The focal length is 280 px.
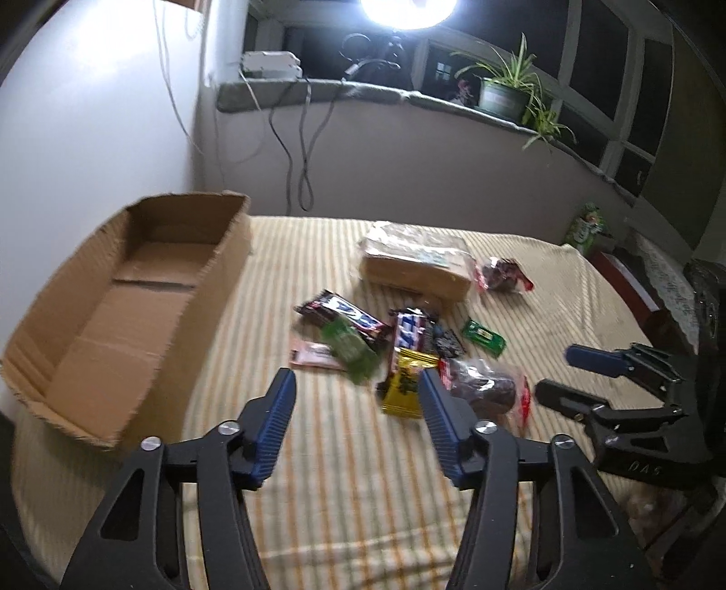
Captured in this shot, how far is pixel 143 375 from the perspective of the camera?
162 mm

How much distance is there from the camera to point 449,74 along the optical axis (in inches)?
38.51

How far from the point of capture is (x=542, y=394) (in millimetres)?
145

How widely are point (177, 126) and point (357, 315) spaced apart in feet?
1.796

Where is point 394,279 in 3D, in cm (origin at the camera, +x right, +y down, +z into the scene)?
(3.4, -2.0, 25.7)

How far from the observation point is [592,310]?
1.015 ft

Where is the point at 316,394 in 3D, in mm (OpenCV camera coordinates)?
(-29, 64, 186)

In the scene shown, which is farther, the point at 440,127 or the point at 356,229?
the point at 440,127

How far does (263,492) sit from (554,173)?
38.73 inches

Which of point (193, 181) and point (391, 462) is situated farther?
point (193, 181)

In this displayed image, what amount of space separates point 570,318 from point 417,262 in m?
0.232

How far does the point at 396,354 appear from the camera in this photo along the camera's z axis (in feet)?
0.639

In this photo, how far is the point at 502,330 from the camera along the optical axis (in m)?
0.261

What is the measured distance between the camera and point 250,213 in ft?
2.186

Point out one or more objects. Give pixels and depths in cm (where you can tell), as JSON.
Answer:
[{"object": "striped yellow-and-cream bedspread", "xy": [363, 476], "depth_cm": 14.7}, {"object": "clear-wrapped tan package", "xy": [414, 265]}, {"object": "open-topped cardboard box", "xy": [122, 312], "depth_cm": 19.7}, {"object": "yellow packet", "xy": [405, 381], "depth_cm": 18.0}, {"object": "potted plant", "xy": [506, 92], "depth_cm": 51.5}]

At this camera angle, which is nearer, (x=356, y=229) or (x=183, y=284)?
(x=183, y=284)

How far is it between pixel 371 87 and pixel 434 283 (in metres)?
0.515

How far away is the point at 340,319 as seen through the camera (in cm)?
21.6
